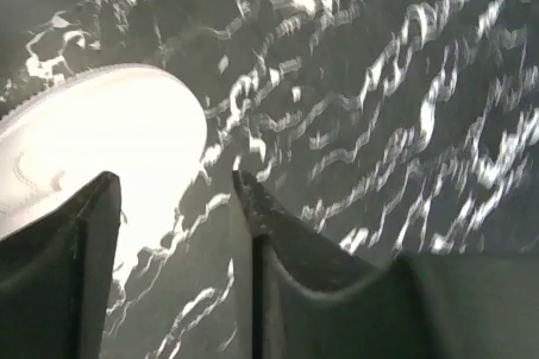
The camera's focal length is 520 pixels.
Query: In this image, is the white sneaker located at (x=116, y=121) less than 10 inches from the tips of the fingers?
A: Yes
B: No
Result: A
